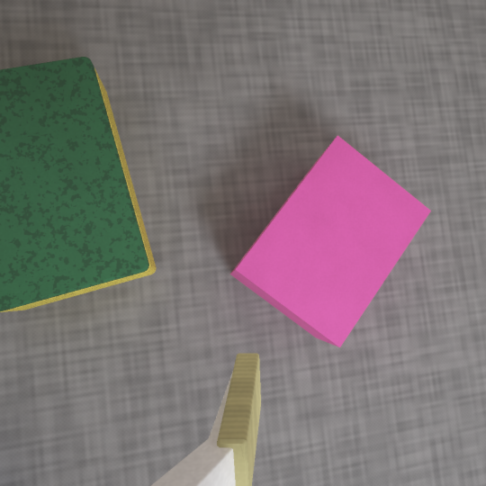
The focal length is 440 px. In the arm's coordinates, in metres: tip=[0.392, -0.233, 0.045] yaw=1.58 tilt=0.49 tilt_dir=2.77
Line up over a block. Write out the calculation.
Block: at (332, 243)
Where the gripper would land: (290, 331)
Gap right in the image ≈ 0.010 m
Gap up in the image ≈ 0.041 m
Image right, in the arm's axes = (cos(yaw), sin(yaw)) = (cos(1.58), sin(1.58)) = (-0.009, 1.000)
Image up, in the arm's axes = (-sin(yaw), cos(yaw)) = (-1.000, -0.009)
Move = gap right × image right + gap up × image up = 0.010 × (-0.009, 1.000) + 0.041 × (-1.000, -0.009) = (-0.041, 0.010) m
New position = tip + move = (0.392, -0.233) + (-0.041, 0.010) = (0.351, -0.223) m
Length of the move = √((-0.041)² + 0.010²) = 0.042 m
Lined up before the move (within 0.02 m)? 0.042 ≥ 0.02, so no
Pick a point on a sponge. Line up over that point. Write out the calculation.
Sponge: at (53, 188)
Where the gripper would land: (290, 331)
Gap right in the image ≈ -0.105 m
Gap up in the image ≈ 0.062 m
Image right, in the arm's axes = (cos(yaw), sin(yaw)) = (cos(1.58), sin(1.58)) = (-0.009, 1.000)
Image up, in the arm's axes = (-sin(yaw), cos(yaw)) = (-1.000, -0.009)
Move = gap right × image right + gap up × image up = -0.105 × (-0.009, 1.000) + 0.062 × (-1.000, -0.009) = (-0.061, -0.106) m
New position = tip + move = (0.392, -0.233) + (-0.061, -0.106) = (0.331, -0.339) m
Length of the move = √((-0.061)² + (-0.106)²) = 0.122 m
Lined up before the move (within 0.02 m)? 0.122 ≥ 0.02, so no
